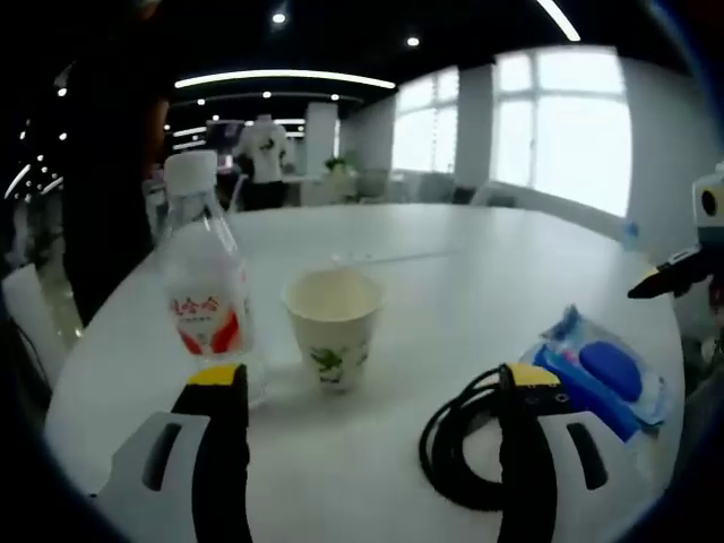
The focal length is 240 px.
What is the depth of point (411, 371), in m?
0.197
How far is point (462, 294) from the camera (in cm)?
32.9
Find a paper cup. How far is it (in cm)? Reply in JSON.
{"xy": [333, 328], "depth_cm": 13.9}
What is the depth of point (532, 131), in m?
1.869
